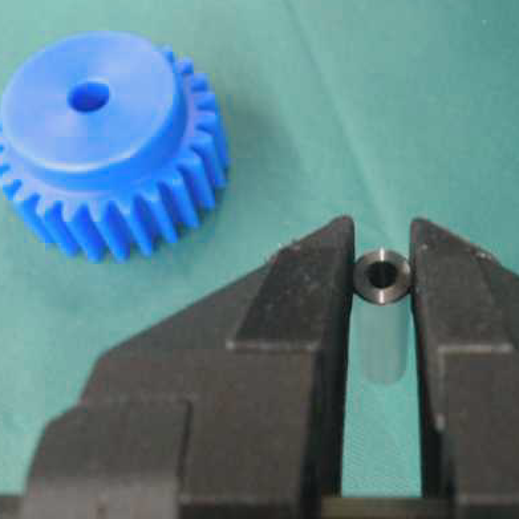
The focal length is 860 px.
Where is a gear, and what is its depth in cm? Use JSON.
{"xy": [105, 145], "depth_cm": 27.6}
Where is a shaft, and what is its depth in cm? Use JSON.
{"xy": [385, 275], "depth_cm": 15.6}
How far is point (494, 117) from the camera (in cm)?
33.4
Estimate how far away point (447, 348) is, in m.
0.10
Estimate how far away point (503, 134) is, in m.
0.33
